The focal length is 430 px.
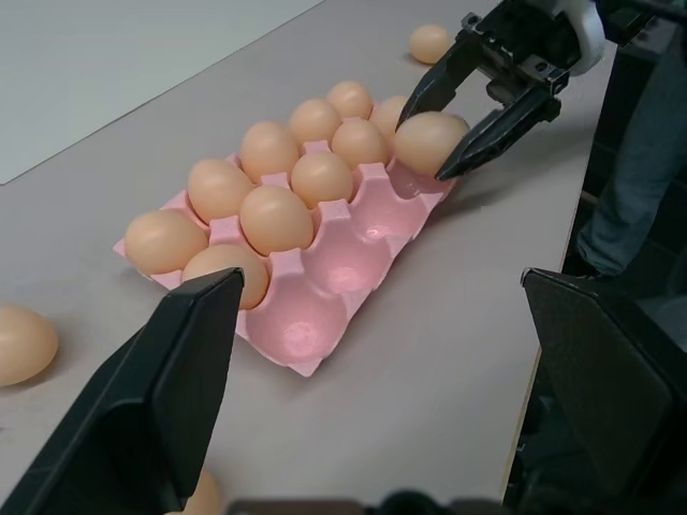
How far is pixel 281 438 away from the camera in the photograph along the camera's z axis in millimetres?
193

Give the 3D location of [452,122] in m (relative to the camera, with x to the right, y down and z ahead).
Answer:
(0.067, -0.084, 0.260)

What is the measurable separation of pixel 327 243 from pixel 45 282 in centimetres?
16.9

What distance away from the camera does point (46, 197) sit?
0.292 meters

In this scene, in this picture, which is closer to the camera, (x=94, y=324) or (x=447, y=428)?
(x=447, y=428)

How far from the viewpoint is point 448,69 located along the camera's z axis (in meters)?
0.282

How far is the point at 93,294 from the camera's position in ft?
0.800

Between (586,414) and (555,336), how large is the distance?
17mm

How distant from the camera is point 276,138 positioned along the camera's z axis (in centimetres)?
27.5

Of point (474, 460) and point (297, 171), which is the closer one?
point (474, 460)

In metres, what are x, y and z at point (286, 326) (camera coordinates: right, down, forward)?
(-0.030, 0.035, 0.220)

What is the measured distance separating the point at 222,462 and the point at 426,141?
0.671 feet

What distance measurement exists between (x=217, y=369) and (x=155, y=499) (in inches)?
0.97

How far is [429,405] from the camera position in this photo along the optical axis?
0.204 m

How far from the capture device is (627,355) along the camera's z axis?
6.7 cm

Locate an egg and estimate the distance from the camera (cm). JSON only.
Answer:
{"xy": [427, 144], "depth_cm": 25.6}

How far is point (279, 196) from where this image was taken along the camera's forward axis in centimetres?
23.3

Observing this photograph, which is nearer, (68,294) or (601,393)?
(601,393)
